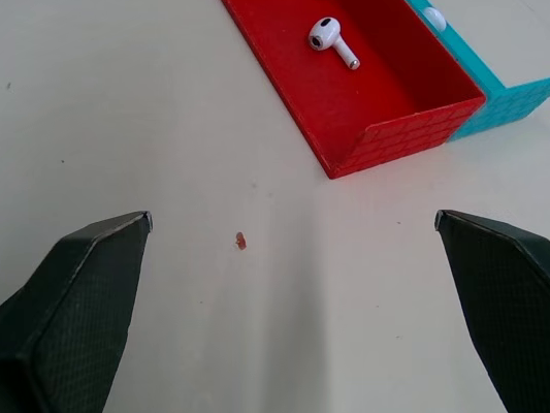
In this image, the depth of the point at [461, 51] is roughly 11.0 inches.
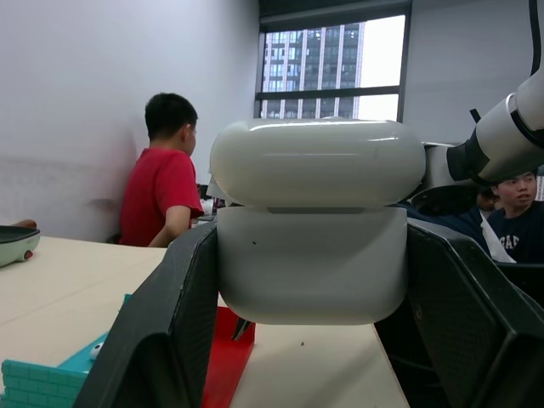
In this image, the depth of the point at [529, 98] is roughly 10.8 inches.
